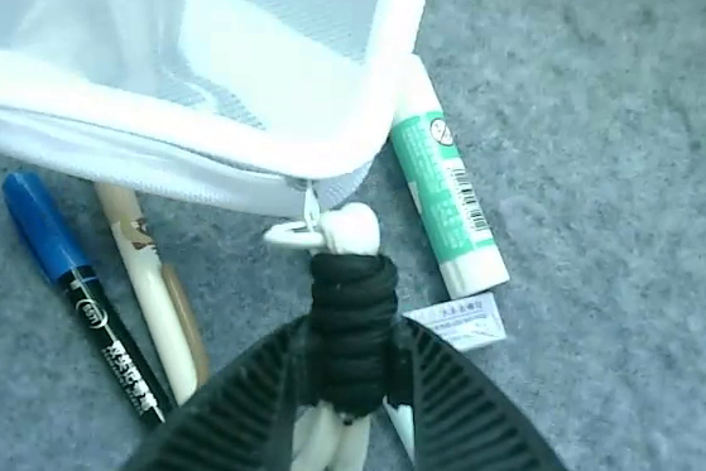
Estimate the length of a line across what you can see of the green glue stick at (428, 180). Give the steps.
Physical size ≈ 2.0 cm
Opposite edges: (408, 189), (464, 166)
Size in pixels = √((464 - 408)² + (189 - 166)²) = 61 px
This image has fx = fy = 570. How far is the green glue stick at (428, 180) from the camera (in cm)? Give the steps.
Distance = focal length · physical size / size in pixels = 570 · 2.0 / 61 = 18.7 cm
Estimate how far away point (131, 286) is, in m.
0.19
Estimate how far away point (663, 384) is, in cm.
18.9
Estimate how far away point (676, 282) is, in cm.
19.5
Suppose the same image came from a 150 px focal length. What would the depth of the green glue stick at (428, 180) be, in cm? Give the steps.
Distance = focal length · physical size / size in pixels = 150 · 2.0 / 61 = 4.9 cm
